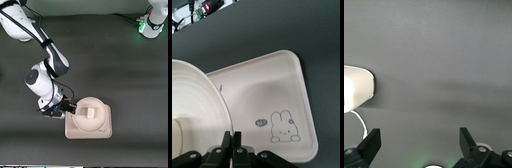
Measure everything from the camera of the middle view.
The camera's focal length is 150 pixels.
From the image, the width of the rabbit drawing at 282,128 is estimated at 0.05m.
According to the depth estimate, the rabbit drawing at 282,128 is 0.29m from the camera.
